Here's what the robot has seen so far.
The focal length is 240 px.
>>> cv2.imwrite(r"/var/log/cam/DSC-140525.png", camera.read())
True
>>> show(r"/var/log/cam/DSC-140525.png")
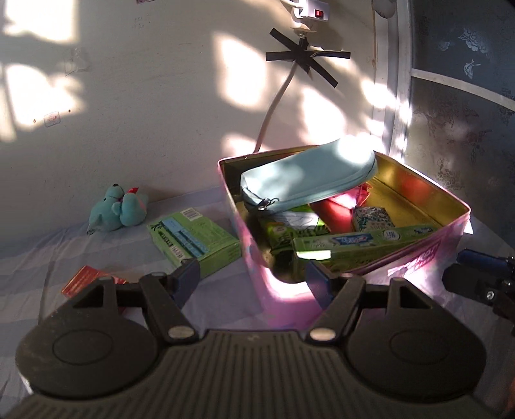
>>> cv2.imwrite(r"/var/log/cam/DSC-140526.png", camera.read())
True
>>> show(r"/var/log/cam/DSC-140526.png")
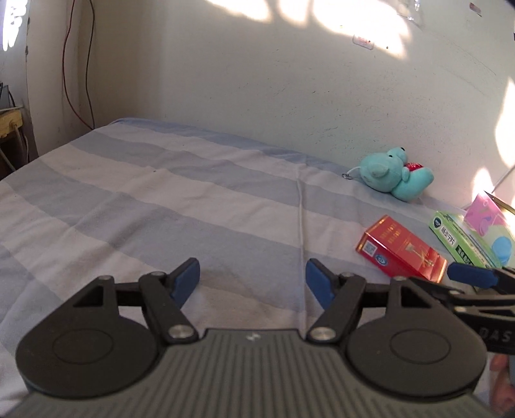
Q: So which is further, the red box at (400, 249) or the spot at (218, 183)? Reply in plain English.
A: The farther one is the spot at (218, 183).
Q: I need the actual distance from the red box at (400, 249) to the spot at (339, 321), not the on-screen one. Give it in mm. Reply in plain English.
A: 164 mm or so.
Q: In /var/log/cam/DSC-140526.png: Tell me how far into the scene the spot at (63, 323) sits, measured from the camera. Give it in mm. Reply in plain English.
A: That's 52 mm.
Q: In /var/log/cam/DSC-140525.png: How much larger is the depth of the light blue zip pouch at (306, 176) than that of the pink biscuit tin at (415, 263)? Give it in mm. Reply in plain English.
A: That's about 150 mm.
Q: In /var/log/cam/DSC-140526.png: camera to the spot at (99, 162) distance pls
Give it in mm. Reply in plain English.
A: It's roughly 266 mm from the lens.
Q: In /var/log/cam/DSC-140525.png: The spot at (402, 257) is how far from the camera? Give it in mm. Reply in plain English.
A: Roughly 195 mm from the viewpoint.
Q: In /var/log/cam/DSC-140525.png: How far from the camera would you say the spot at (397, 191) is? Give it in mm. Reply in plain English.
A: The spot at (397, 191) sits about 395 mm away.
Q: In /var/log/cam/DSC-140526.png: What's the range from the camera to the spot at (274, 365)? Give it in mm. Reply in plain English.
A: Estimated at 49 mm.
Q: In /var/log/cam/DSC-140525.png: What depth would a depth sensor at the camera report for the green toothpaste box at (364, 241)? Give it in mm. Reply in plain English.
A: The camera is 247 mm from the green toothpaste box at (364, 241).
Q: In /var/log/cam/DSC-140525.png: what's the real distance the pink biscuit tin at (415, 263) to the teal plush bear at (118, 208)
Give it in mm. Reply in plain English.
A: That's roughly 423 mm.
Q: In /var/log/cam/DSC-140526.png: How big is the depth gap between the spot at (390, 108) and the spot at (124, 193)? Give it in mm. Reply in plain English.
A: 97 mm behind.
